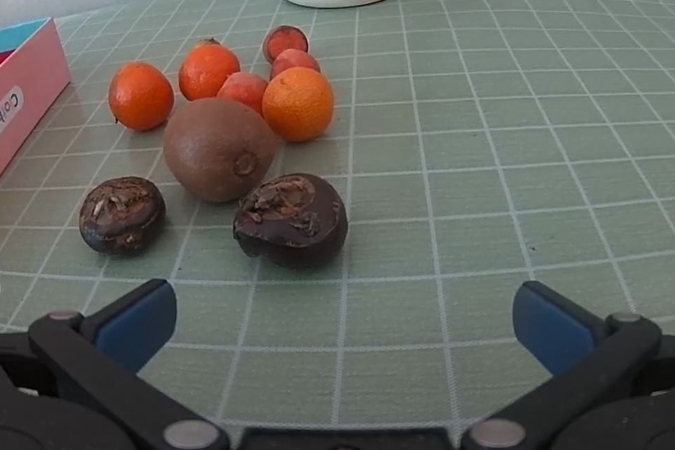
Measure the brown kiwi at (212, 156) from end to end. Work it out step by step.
True span ≈ 4.8 cm
Endpoints: (193, 195), (239, 102)
Apparent span = sqrt((239 - 193)^2 + (195 - 102)^2) = 104 px
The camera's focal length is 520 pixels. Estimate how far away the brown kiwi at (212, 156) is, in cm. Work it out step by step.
Depth = focal length * true span / apparent span = 520 * 4.8 / 104 = 24.0 cm
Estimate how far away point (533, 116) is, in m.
0.284
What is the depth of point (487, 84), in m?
0.317
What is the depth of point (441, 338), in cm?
17.5
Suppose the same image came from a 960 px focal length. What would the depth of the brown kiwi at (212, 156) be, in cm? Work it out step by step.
Depth = focal length * true span / apparent span = 960 * 4.8 / 104 = 44.3 cm
